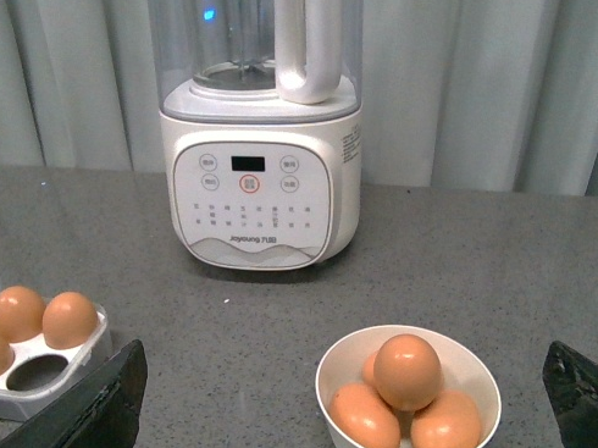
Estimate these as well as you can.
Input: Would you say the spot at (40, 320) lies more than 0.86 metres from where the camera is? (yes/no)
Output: No.
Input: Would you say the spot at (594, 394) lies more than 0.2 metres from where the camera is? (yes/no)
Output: No.
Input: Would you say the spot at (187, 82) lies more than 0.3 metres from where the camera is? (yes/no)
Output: Yes.
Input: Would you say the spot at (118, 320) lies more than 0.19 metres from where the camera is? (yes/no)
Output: Yes.
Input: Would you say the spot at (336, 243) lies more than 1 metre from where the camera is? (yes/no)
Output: No.
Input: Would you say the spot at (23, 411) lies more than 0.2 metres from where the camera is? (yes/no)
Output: Yes.
